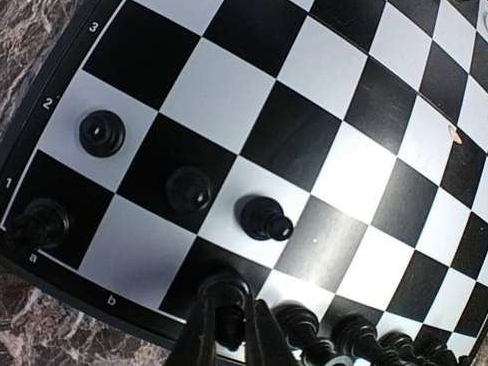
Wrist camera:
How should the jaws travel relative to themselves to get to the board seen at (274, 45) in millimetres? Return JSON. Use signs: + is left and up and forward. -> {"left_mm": -17, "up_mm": 66, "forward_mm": 67}
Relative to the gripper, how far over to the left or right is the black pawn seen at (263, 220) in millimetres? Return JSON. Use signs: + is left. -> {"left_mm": -11}
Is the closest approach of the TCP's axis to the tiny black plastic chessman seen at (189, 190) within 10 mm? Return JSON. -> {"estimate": false}
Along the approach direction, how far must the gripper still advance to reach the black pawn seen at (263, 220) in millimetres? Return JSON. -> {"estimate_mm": 29}
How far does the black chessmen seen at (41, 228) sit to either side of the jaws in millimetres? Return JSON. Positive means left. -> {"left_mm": 53}
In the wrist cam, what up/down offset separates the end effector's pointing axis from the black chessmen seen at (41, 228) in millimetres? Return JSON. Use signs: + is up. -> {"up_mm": 29}
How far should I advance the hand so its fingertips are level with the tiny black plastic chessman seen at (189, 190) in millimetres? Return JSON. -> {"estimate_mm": 31}
